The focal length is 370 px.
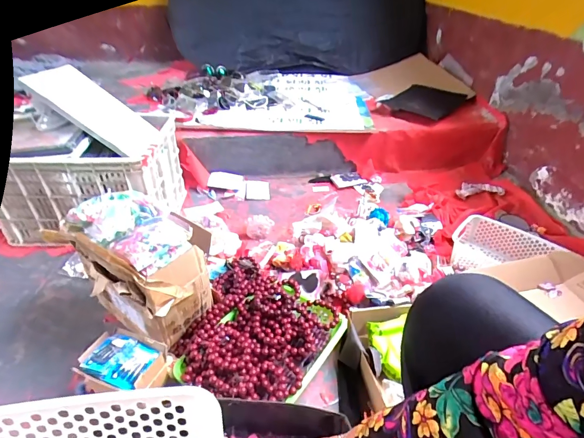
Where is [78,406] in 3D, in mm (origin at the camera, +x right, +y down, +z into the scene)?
(-176, 154, 303)

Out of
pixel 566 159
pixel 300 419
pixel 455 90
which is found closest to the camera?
pixel 300 419

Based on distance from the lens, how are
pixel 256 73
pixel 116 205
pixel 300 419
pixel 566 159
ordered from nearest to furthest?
pixel 300 419 → pixel 116 205 → pixel 566 159 → pixel 256 73

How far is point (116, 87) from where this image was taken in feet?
6.682

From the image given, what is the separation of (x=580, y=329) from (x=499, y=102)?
5.430 ft

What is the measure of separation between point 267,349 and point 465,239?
0.776m

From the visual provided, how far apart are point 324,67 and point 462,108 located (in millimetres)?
1231

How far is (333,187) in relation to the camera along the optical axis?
1509 mm

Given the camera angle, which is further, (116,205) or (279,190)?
(279,190)

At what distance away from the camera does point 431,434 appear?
329mm

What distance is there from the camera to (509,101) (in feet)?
5.025

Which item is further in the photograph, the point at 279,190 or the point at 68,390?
the point at 279,190

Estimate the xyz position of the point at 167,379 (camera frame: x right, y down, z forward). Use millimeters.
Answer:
(-252, 324, 746)

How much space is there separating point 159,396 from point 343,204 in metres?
1.133

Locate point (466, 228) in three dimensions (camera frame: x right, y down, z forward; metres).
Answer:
(0.542, 0.031, 1.148)

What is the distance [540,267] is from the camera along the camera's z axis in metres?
0.903

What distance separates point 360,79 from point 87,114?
4.532ft

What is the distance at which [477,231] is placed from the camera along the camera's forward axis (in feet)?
3.814

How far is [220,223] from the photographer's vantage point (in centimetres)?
122.6

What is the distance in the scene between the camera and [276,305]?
82.4 centimetres

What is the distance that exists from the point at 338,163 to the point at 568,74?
0.844 m

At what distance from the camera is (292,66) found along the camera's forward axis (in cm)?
236.7
